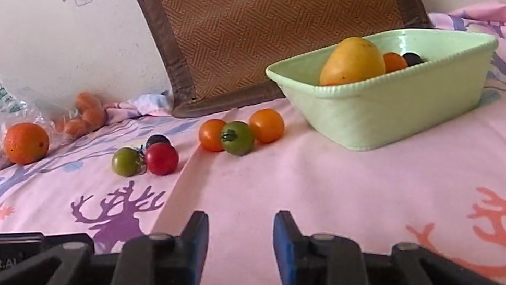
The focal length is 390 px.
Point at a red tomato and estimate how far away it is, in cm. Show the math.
Position in the image: (161, 157)
Edges: (145, 159), (179, 159)
Apparent size = 179 - 145 = 34 px
Actual size ≈ 3.0 cm
Depth = focal length × actual size / apparent size = 390 × 3.0 / 34 = 34.4 cm
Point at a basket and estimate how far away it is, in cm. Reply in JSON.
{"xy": [376, 112], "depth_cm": 24.8}
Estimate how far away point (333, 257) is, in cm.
8.8
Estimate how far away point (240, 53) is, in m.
0.56
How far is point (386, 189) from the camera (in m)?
0.22
